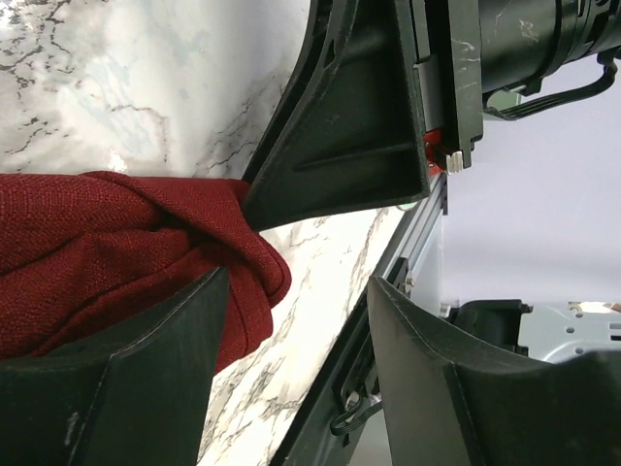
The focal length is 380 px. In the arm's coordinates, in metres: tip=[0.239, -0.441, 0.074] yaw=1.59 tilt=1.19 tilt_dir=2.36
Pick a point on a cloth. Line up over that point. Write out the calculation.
Cloth: at (98, 245)
Where the gripper would land: (236, 275)
Offset right in the image ≈ -0.053 m
Offset up in the image ≈ 0.022 m
Image right, in the arm's axes = (cos(yaw), sin(yaw)) = (cos(1.59), sin(1.59)) = (-0.019, 1.000)
Image up, in the arm's axes = (-sin(yaw), cos(yaw)) = (-1.000, -0.019)
Move = offset right × image right + offset up × image up = -0.053 × (-0.019, 1.000) + 0.022 × (-1.000, -0.019) = (-0.021, -0.053) m
Target = tip + move = (0.239, -0.441) + (-0.021, -0.053) = (0.218, -0.494) m
Length of the move = √((-0.021)² + (-0.053)²) = 0.057 m
Lined up before moving (within 0.02 m)? 0.057 ≥ 0.02, so no
